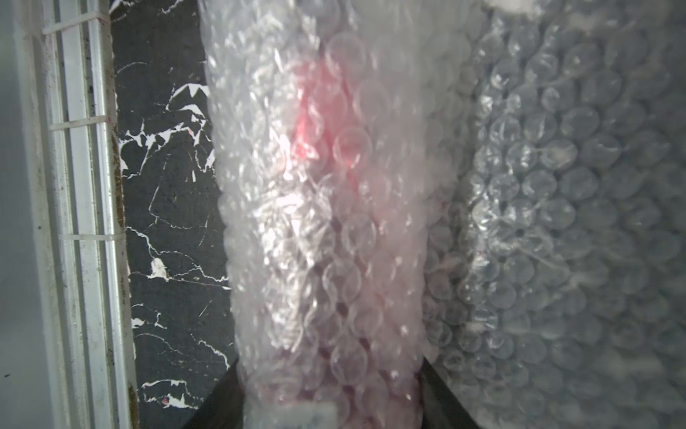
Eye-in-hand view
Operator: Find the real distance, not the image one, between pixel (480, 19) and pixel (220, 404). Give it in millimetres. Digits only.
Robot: 139
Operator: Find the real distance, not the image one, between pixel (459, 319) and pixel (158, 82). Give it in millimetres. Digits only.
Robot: 200
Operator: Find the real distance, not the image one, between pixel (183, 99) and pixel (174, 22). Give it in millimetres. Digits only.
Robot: 40
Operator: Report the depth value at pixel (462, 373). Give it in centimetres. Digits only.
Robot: 10.2
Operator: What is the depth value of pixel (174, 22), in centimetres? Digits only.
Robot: 13.6
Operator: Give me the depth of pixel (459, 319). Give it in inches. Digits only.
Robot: 4.0
